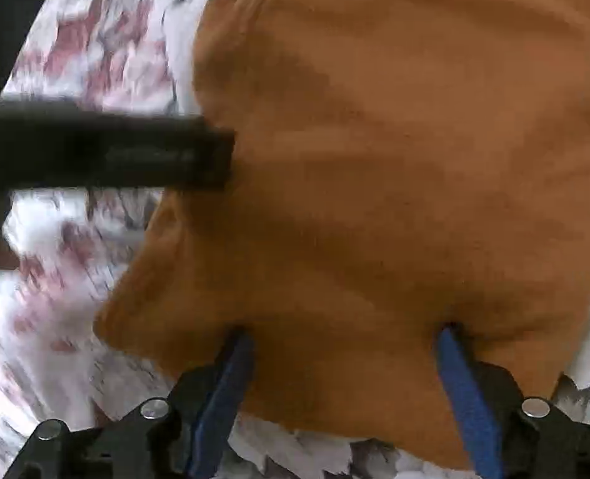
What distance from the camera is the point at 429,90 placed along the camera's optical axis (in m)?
0.10

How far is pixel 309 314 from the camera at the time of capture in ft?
0.38

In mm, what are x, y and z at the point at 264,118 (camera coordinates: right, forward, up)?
(-10, 120, 39)

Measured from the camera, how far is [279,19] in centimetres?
11.5

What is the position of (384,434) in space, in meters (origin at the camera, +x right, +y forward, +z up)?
(0.027, 0.111, -0.064)

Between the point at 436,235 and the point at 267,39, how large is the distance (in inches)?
3.28

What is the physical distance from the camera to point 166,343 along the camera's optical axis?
4.93 inches

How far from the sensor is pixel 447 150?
0.332ft

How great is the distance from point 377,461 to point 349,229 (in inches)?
3.29

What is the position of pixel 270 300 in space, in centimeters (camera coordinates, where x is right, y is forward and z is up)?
(-0.8, 11.9, -1.9)

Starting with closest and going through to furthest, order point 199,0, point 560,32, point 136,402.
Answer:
point 560,32 < point 136,402 < point 199,0

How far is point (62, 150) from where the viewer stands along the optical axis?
0.09 metres

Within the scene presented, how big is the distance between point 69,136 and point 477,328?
12.7 centimetres

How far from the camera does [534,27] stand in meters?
0.10

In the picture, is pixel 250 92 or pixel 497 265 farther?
pixel 250 92

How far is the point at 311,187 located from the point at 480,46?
0.07m

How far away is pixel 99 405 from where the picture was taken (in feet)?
0.50

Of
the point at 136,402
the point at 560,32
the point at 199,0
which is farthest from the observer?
the point at 199,0

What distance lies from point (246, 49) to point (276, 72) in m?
0.01

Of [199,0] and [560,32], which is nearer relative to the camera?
[560,32]

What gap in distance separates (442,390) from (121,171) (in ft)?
0.38

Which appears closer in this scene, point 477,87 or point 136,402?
point 477,87

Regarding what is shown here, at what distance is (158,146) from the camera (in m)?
0.11
